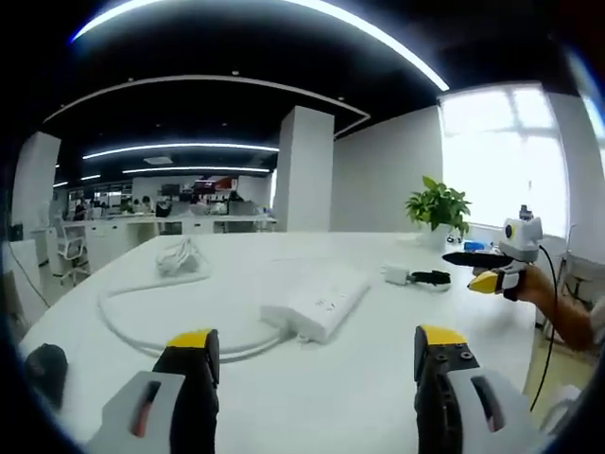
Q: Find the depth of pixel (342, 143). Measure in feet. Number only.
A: 12.8
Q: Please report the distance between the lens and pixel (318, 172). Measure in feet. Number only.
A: 9.9
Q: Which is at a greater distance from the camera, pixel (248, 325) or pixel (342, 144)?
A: pixel (342, 144)
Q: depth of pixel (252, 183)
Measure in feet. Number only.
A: 17.3
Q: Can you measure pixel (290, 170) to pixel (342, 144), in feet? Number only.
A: 5.8
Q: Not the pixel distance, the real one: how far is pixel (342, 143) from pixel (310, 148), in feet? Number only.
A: 4.4
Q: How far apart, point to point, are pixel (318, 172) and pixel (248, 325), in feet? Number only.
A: 9.9
